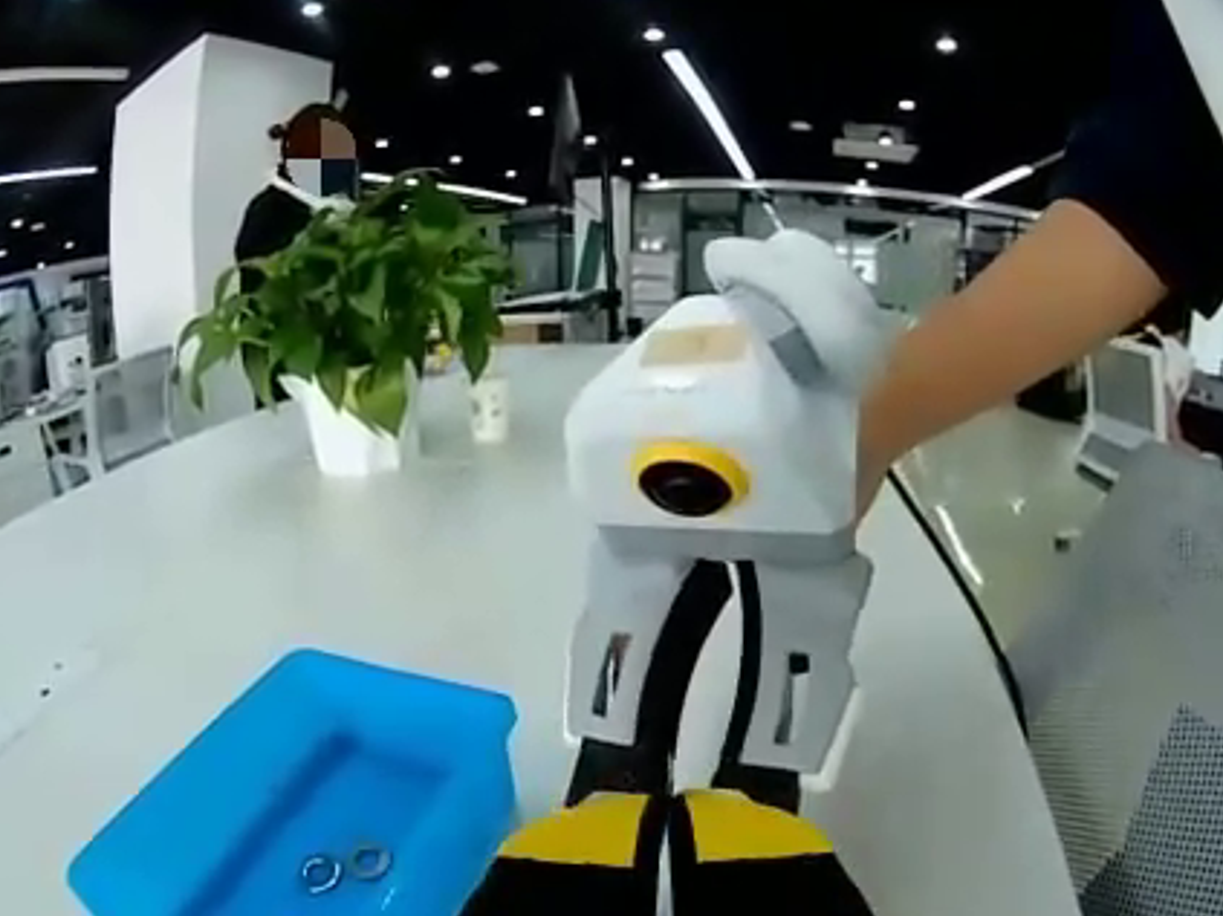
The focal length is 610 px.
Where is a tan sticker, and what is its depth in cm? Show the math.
Location: (689, 345)
Opposite edges: (644, 350), (748, 341)
Span in the image = sqrt((748 - 644)^2 + (350 - 341)^2) = 104 px
Physical span: about 2.5 cm
Distance from the camera = focal length * physical span / span in the image = 610 * 2.5 / 104 = 14.7 cm
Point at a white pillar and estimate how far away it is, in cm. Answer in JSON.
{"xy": [195, 154], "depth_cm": 193.7}
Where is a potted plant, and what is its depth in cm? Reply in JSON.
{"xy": [394, 273], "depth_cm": 52.8}
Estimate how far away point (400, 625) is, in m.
0.370
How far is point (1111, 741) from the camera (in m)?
0.233
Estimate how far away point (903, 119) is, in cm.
413.5
